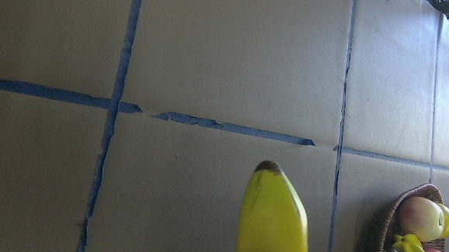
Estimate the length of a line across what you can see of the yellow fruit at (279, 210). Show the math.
Real size ≈ 2.9 cm
Edges: (241, 210), (304, 210)
Size in pixels = 304 - 241 = 63 px
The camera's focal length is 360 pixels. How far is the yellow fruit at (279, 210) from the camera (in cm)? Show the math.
Depth = focal length * real size / size in pixels = 360 * 2.9 / 63 = 16.6 cm
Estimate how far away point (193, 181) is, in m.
0.408
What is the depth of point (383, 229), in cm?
61.5
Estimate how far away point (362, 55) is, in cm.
67.4
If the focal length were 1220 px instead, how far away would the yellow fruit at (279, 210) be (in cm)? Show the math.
Depth = focal length * real size / size in pixels = 1220 * 2.9 / 63 = 56.2 cm
